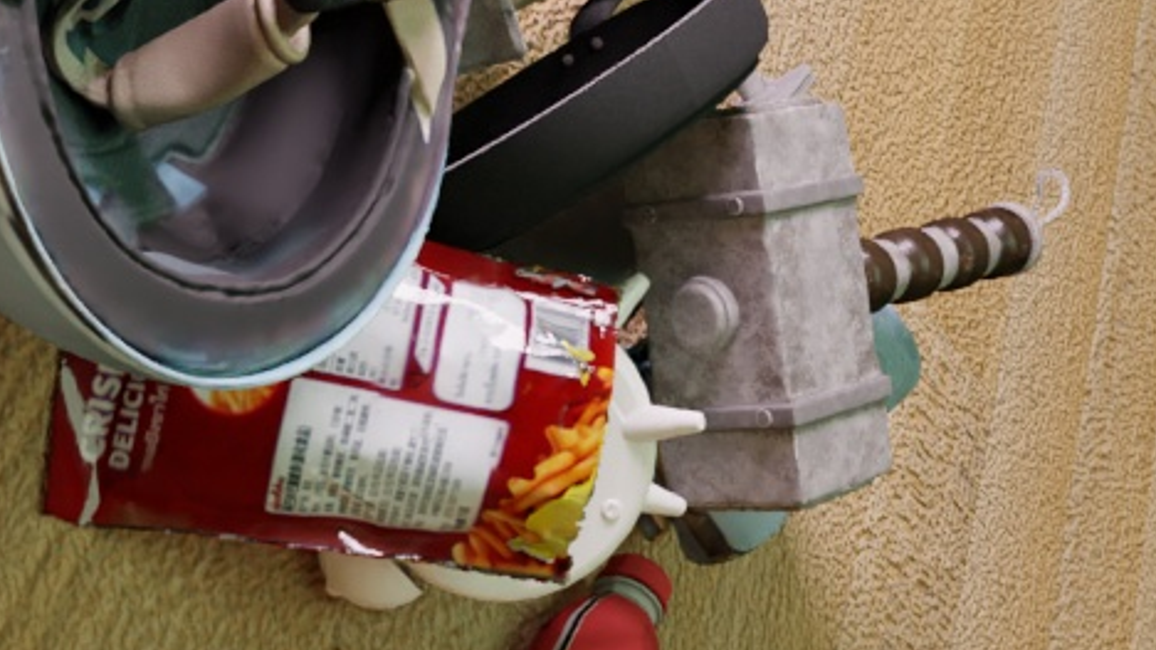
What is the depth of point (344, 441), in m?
0.834
